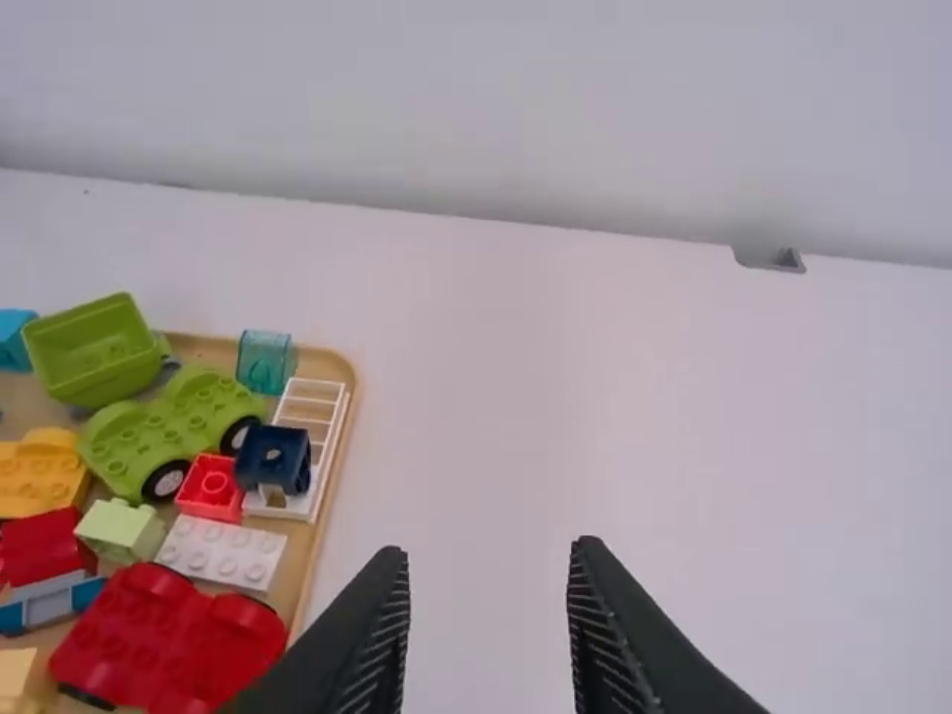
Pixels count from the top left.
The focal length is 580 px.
Prompt: The small red block at x=210, y=485: how wide? (in inches)
Response: That'd be about 1.3 inches.

Prompt: Compared to 0.8 inches, is the dark blue block at x=275, y=460 wider?
Response: Yes.

Prompt: how far away is the small red block at x=210, y=485 from the camera in this shot
(in inches)
Response: That's 12.7 inches.

Prompt: I want to know how far the small red block at x=210, y=485 is from the pale green block at x=124, y=527. (in inches)
Response: ~1.8 inches

Prompt: Can you estimate how far the dark blue block at x=275, y=460 is from the white studded block at x=225, y=552? (in inches)
Response: approx 2.3 inches

